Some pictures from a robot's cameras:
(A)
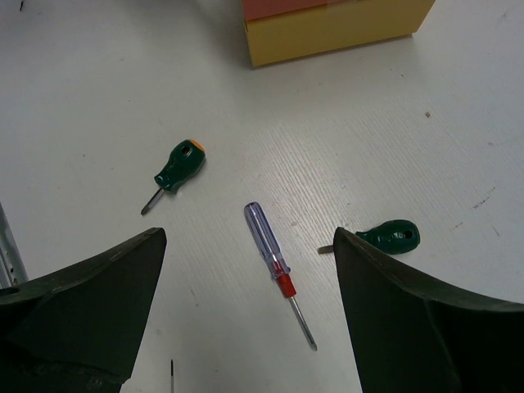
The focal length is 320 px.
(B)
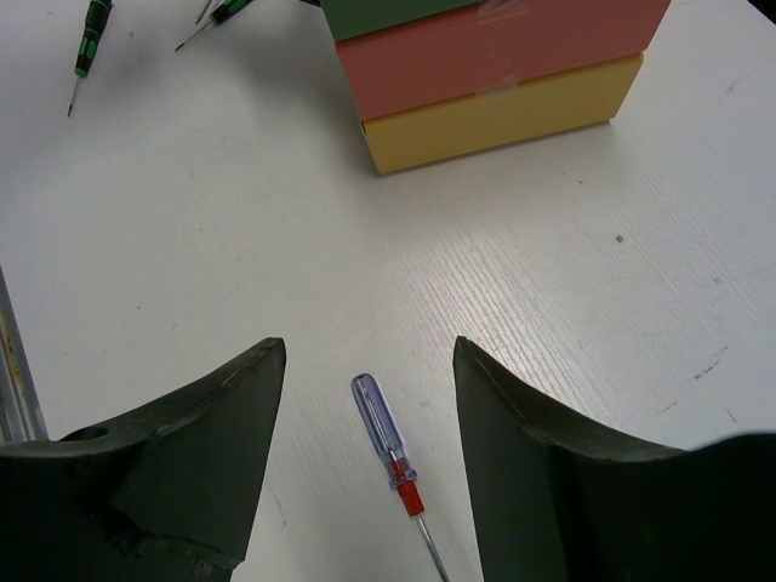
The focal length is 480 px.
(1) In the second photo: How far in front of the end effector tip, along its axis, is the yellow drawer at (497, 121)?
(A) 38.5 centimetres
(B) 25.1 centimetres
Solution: (B) 25.1 centimetres
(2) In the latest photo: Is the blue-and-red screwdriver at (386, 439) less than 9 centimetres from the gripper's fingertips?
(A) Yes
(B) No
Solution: (B) No
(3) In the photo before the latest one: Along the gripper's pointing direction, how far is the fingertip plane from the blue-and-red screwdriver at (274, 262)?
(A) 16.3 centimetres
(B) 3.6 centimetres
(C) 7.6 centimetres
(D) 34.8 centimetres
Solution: (C) 7.6 centimetres
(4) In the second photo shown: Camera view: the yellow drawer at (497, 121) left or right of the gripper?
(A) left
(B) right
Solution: (B) right
